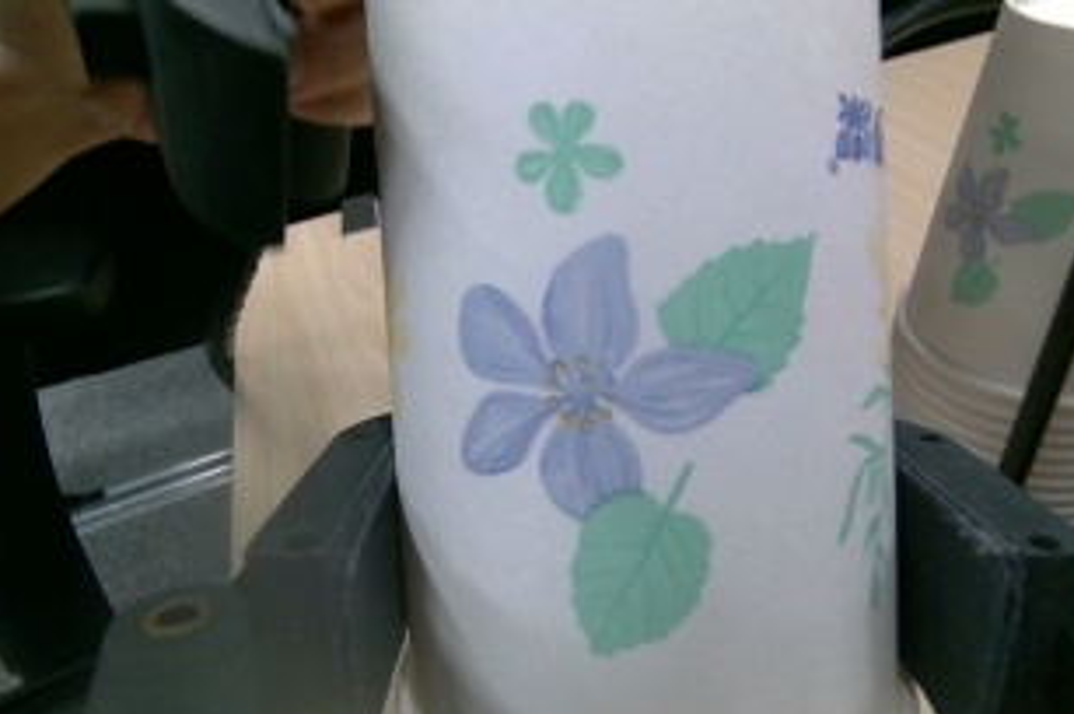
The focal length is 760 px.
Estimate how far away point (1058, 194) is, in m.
0.155
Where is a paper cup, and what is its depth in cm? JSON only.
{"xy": [655, 691], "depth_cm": 6.0}
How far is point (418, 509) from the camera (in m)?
0.068
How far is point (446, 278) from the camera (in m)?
0.062
